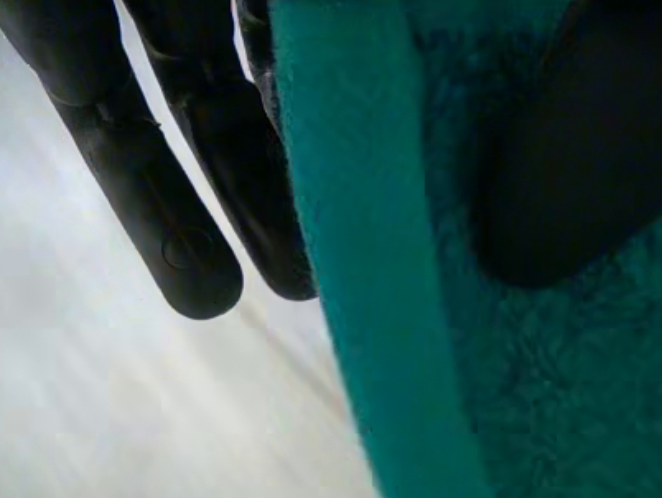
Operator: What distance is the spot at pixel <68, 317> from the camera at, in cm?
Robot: I'd estimate 70.0 cm.
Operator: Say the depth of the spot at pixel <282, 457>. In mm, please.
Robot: It's roughly 566 mm from the lens.
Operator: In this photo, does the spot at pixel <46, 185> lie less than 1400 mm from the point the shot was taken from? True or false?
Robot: True.
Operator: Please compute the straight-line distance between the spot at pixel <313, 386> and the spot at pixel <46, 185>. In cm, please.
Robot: My estimate is 46.2 cm.
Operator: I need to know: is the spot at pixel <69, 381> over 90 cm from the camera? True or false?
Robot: False.
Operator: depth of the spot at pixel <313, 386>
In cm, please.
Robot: About 60.9 cm.
